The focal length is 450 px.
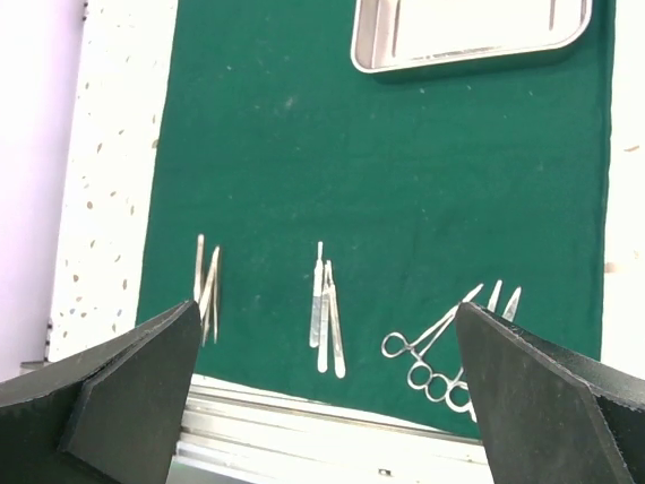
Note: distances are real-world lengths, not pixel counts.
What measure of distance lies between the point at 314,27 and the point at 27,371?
0.759 m

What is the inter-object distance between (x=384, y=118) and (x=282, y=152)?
5.61 inches

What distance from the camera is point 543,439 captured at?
8.7 cm

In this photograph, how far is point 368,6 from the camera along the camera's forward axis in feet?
1.737

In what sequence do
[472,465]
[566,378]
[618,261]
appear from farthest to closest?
[472,465], [618,261], [566,378]

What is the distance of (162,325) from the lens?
12.0 centimetres

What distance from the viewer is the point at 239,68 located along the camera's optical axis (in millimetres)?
651

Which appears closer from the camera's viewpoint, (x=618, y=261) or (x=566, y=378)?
(x=566, y=378)

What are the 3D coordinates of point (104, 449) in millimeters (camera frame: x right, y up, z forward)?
(-43, -41, 86)

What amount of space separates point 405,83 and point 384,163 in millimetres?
98

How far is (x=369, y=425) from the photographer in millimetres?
479

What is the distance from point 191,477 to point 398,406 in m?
0.314

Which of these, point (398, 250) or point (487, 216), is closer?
point (487, 216)

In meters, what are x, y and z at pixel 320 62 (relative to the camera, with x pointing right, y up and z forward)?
(-0.002, 0.232, 0.585)

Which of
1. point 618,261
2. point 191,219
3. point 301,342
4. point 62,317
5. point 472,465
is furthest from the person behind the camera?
point 62,317

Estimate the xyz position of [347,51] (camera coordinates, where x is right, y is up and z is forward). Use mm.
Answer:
(32, 239, 567)

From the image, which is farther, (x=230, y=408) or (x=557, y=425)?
(x=230, y=408)

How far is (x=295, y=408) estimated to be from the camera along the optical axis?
0.524 meters

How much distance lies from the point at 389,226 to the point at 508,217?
126 millimetres

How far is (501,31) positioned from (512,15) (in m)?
0.019

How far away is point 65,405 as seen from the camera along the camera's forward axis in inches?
2.92

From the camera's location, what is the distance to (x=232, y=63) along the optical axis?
0.659m

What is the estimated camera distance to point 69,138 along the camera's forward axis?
0.879m
